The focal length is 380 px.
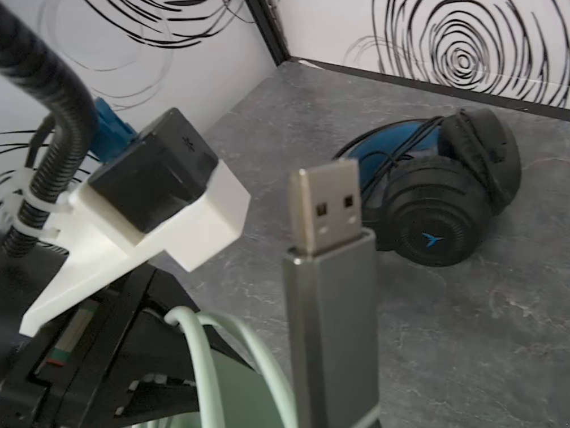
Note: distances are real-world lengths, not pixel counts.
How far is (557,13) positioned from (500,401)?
38.7 cm

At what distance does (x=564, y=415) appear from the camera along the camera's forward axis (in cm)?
24.5

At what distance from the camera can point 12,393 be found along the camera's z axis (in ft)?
0.488

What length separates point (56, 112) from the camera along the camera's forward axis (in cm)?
11.0

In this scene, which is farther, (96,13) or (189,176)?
(96,13)

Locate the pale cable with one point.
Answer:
[211, 380]

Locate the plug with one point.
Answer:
[331, 303]

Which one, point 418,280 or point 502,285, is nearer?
point 502,285

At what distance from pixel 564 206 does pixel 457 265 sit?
11.9cm

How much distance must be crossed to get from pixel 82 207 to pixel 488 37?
0.512 metres

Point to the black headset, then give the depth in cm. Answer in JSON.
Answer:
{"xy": [441, 209], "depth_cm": 30.2}

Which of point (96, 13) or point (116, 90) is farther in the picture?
point (116, 90)

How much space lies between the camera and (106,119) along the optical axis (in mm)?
135

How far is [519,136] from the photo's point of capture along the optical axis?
411 millimetres

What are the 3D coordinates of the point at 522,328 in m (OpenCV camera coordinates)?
(0.201, 0.090, 0.292)

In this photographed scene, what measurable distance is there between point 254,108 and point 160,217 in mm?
606

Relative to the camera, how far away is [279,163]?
0.585 meters

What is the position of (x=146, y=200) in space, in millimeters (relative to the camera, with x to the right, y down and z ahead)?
(-46, -4, 139)

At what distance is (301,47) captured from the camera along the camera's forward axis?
80.6 centimetres

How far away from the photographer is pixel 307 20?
2.415 ft
